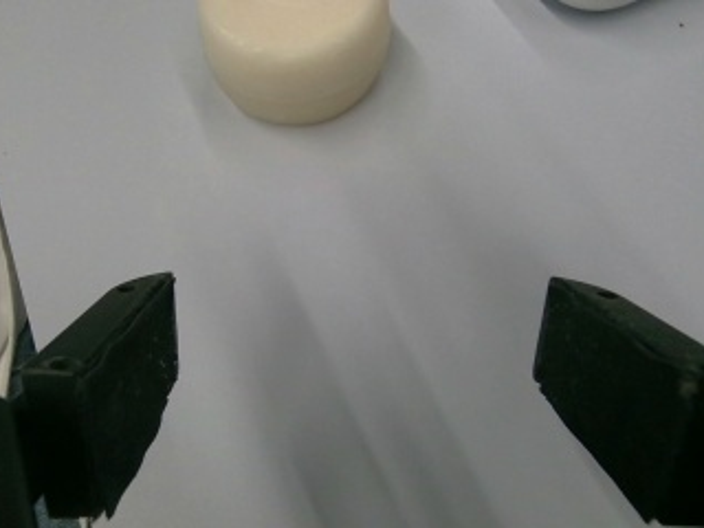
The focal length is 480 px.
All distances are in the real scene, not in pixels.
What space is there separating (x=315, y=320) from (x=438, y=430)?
0.154 feet

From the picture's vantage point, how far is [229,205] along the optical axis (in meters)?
0.16

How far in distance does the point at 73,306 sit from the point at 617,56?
0.683 feet

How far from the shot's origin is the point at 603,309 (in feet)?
0.26

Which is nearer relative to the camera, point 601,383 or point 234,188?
point 601,383

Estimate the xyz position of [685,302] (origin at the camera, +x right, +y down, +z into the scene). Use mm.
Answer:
(97, 11, 148)

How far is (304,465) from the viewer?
13.2 centimetres

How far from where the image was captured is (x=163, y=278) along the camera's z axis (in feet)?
0.28

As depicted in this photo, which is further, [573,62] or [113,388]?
[573,62]

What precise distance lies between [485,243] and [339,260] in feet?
0.15

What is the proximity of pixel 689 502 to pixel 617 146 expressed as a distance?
129 mm

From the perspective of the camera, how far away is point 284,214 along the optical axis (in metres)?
0.16

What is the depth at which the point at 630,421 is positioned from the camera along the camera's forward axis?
0.07 metres

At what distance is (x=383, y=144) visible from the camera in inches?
6.62

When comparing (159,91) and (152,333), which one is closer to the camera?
(152,333)

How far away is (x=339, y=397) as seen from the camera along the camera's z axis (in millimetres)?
139

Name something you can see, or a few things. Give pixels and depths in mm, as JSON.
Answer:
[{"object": "round cream soap bar", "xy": [295, 56], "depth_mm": 145}]

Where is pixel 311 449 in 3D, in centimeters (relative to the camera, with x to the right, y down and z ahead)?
(-1.2, 5.2, 13.3)
